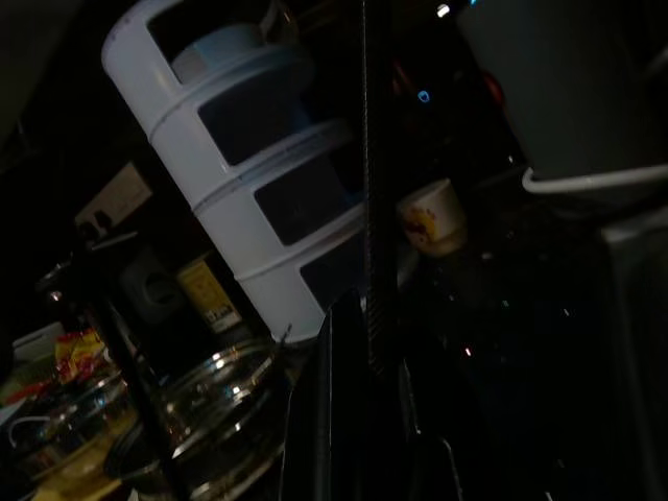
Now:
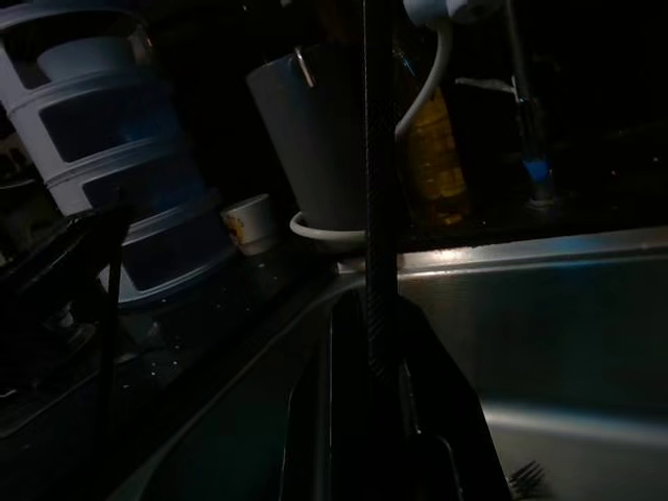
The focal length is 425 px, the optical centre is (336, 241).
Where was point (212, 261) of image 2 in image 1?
[403, 268]
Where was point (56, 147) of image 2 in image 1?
[220, 149]
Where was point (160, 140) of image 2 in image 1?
[328, 127]
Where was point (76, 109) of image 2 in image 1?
[237, 101]
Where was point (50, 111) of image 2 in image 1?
[209, 107]
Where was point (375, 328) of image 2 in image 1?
on the gripper
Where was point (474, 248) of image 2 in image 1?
out of view
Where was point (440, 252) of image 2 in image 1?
out of view
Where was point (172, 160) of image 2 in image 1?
[341, 151]
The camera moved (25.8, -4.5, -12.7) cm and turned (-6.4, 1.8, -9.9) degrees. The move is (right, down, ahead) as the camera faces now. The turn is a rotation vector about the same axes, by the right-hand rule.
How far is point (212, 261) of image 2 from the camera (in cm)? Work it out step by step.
Match in image 1: (403, 268)
Lens distortion: small
Corrected for the turn = (403, 268) rotated by (6.4, -1.8, 9.9) degrees = (388, 231)
Parallax in x = 388 − 212 = 176 px
Pixels from centre = 388 − 336 = 52 px
Depth = (focal length × move right − pixels from centre × move ahead) ÷ parallax = (425 × 25.8 − 52 × (-12.7)) ÷ 176 = (10965 − (-660.4)) ÷ 176 = 11625.4 ÷ 176 = 66.1 cm
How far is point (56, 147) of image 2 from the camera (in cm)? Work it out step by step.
Match in image 1: (220, 149)
Lens distortion: small
Corrected for the turn = (220, 149) rotated by (6.4, -1.8, 9.9) degrees = (224, 76)
Parallax in x = 224 − 56 = 168 px
Pixels from centre = 224 − 336 = -112 px
Depth = (focal length × move right − pixels from centre × move ahead) ÷ parallax = (425 × 25.8 − (-112) × (-12.7)) ÷ 168 = (10965 − 1422.4) ÷ 168 = 9542.6 ÷ 168 = 56.8 cm
